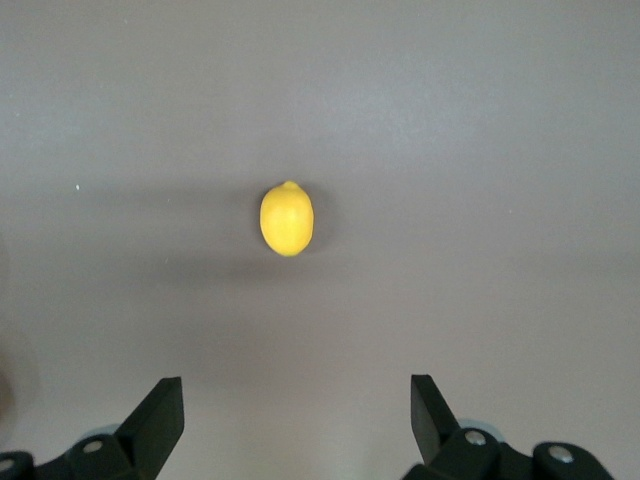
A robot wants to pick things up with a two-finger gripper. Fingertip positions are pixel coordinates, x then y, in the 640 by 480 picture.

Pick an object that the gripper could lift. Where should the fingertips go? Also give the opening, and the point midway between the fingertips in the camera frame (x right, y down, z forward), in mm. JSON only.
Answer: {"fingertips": [[254, 217], [321, 218]], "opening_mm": 84, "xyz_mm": [-43, -29, 485]}

